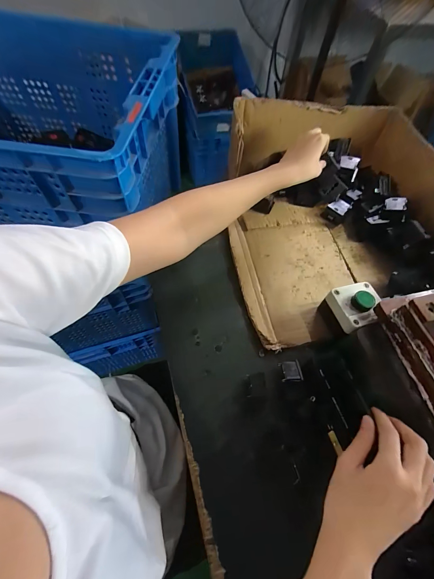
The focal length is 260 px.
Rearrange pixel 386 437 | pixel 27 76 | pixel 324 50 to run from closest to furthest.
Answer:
pixel 386 437 < pixel 27 76 < pixel 324 50

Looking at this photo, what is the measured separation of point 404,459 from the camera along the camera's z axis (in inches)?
8.83

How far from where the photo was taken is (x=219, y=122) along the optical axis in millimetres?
1310

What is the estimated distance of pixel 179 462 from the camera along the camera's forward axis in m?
0.386

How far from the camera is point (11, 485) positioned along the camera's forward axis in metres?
0.142

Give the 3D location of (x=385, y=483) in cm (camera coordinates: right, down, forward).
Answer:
(14.5, 16.7, 20.6)

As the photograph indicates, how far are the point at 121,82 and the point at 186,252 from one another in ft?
1.561

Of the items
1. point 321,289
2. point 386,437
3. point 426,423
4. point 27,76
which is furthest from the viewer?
point 27,76

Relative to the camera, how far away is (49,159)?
1.102 feet

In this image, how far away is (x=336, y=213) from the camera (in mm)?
496

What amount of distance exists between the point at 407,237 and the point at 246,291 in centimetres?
30.8

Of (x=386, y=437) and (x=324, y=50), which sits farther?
(x=324, y=50)

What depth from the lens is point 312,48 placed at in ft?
4.791

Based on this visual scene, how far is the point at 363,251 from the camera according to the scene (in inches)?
19.14

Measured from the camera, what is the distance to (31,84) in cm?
59.1

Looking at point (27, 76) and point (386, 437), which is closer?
point (386, 437)

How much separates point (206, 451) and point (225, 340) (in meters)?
0.150

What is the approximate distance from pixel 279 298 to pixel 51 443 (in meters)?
0.346

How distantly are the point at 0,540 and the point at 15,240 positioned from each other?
0.584 feet

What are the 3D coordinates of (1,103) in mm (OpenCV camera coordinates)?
(-478, -409, 625)

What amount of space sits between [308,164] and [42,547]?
0.509m

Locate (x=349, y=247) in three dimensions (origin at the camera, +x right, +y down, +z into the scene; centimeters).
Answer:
(24.8, -7.5, 49.0)

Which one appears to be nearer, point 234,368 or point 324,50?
point 234,368
